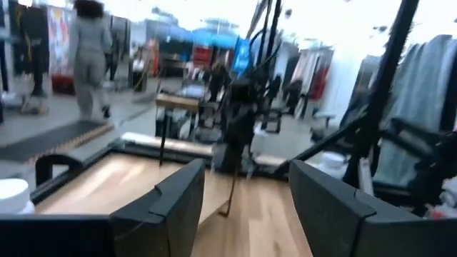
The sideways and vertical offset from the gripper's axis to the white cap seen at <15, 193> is 25.0 cm left and 9.8 cm down.
